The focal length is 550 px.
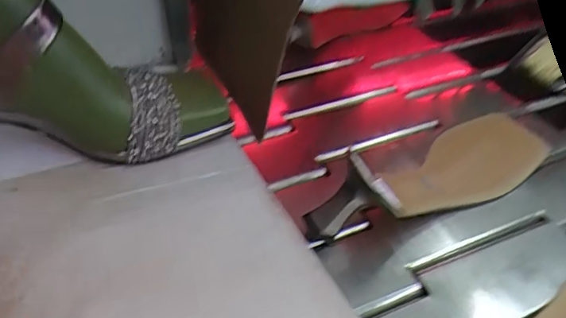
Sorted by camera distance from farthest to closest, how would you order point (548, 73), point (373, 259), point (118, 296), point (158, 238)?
point (548, 73) → point (373, 259) → point (158, 238) → point (118, 296)

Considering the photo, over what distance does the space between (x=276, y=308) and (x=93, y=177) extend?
157 mm

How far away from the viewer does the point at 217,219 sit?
13.12 inches

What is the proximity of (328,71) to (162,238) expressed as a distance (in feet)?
1.081

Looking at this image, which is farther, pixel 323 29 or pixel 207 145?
pixel 323 29

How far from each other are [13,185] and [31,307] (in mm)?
102

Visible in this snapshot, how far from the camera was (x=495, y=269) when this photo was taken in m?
0.382

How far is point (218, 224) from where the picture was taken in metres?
0.329

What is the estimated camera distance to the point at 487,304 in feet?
1.174

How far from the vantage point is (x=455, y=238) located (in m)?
0.405

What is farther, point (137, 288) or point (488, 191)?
point (488, 191)

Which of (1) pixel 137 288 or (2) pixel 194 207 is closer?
(1) pixel 137 288

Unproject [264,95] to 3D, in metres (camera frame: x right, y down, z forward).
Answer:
(-0.014, -0.046, 0.402)

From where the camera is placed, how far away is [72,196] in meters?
0.351

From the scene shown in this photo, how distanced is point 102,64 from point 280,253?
176 mm

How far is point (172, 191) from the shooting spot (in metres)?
0.353

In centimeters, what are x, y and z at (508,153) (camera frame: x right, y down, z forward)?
(19.3, -0.4, 46.8)

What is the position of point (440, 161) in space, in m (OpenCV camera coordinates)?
(0.130, 0.002, 0.453)

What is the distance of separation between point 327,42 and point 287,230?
32.1cm

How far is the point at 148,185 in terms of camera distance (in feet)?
1.168

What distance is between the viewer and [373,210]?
0.424 metres

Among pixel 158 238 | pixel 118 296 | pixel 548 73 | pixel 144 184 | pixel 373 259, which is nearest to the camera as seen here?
pixel 118 296

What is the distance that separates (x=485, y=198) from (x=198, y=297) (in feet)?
0.836
